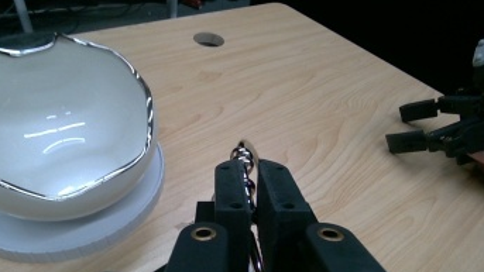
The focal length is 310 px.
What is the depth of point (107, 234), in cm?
22.8
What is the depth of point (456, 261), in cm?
27.7
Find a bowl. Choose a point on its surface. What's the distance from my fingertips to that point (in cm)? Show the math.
Where the fingertips would meet: at (245, 188), depth ~ 11.4 cm
Bowl: at (43, 124), depth ~ 25.9 cm
Forward = object depth - fingertip depth = 25.9 - 11.4 = 14.5 cm
Right of the fingertips ~ -15.9 cm
Down from the fingertips ~ -4.4 cm
Distance = sqrt(forward**2 + right**2 + down**2) = sqrt(14.5**2 + (-15.9)**2 + (-4.4)**2) = 22.0 cm
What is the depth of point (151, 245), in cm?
24.2
